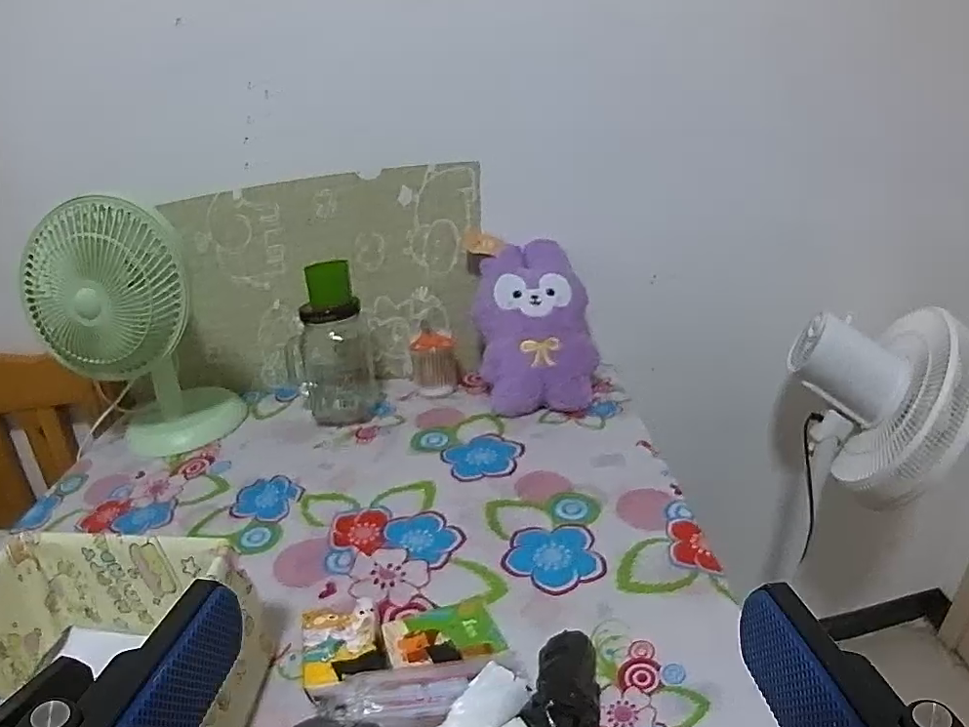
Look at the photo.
If I'm looking through this camera, how far away is the white fan? Give it in millimetres. A rough figure will do.
Approximately 638 mm.
Tell me how wide the purple plush rabbit is. Give it in millimetres. A rough figure will do.
Approximately 123 mm.
Looking at this photo, what's the depth of the purple plush rabbit? Give it in millimetres. A rough figure will do.
Approximately 690 mm.
